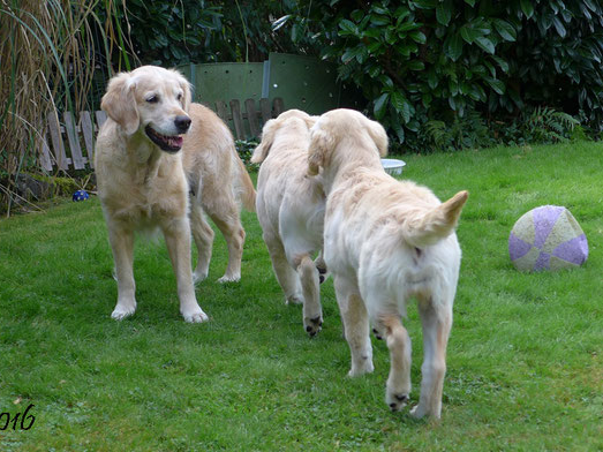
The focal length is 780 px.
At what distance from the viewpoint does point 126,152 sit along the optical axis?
211 inches

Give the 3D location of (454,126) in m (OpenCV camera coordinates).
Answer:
(2.15, -1.40, 10.90)

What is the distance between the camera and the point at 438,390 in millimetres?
3578

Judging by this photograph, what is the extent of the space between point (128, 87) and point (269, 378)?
7.28ft

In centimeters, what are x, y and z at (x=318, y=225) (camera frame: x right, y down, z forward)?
(10, 0, 472)

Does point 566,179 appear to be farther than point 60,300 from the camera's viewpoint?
Yes

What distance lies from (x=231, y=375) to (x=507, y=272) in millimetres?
2398

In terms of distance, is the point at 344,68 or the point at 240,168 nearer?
the point at 240,168

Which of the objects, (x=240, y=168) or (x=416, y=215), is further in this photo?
(x=240, y=168)

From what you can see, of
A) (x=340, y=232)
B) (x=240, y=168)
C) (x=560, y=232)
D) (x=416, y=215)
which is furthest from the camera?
(x=240, y=168)

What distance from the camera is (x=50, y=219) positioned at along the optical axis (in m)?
8.28

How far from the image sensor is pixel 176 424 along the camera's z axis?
3784 millimetres

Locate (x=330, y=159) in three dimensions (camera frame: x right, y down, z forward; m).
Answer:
(0.17, -0.38, 4.50)

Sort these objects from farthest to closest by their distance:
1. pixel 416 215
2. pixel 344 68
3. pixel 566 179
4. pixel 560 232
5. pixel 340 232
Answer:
1. pixel 344 68
2. pixel 566 179
3. pixel 560 232
4. pixel 340 232
5. pixel 416 215

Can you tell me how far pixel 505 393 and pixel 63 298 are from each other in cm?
335

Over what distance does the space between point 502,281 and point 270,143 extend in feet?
6.36

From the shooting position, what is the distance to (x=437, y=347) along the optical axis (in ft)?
11.5

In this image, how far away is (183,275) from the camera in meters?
5.57

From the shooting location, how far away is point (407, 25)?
1026 centimetres

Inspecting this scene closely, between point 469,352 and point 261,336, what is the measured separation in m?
1.35

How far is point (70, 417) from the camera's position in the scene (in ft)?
12.7

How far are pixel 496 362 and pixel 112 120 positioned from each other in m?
3.02

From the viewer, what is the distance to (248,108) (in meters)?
12.3
